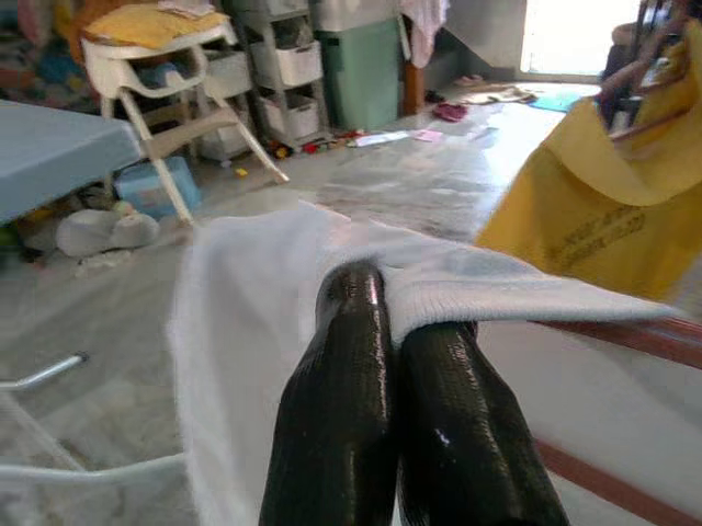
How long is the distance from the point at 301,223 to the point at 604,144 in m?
0.429

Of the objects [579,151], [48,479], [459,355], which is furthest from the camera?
[48,479]

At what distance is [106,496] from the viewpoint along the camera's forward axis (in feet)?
3.040

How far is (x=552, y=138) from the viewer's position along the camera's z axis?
45.3 centimetres

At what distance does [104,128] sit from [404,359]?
570 mm

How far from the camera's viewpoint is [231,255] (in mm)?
138

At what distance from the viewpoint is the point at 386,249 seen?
0.091 metres

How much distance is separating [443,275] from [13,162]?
549mm

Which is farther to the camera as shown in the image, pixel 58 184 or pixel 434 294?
pixel 58 184

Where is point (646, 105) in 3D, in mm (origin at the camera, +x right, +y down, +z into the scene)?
(328, -179, 504)

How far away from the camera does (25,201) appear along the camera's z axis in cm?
46.7

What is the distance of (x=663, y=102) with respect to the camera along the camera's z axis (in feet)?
1.622

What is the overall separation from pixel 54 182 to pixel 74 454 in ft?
2.608

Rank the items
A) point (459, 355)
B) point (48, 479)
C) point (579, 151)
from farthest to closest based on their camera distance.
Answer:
point (48, 479)
point (579, 151)
point (459, 355)

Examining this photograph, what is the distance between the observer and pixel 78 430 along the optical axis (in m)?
1.053

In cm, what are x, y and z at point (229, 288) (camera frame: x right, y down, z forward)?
(-3.9, 0.8, 14.0)

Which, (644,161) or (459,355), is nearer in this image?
(459,355)

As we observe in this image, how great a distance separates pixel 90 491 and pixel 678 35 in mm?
1241

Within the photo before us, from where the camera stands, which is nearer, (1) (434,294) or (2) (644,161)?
(1) (434,294)

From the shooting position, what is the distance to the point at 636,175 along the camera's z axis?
485 millimetres

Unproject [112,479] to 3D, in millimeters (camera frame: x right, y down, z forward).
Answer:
(-469, 415, 860)

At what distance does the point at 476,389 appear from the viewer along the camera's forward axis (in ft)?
0.196

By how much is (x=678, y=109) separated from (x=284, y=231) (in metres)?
0.542
